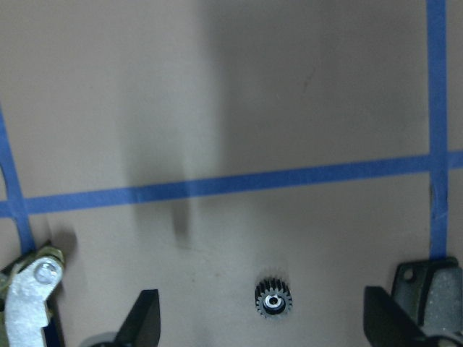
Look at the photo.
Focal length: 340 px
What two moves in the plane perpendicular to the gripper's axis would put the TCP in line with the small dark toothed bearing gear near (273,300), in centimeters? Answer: 1.1 centimeters right / 2.1 centimeters down
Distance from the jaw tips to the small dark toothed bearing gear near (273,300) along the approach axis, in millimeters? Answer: Roughly 36 millimeters
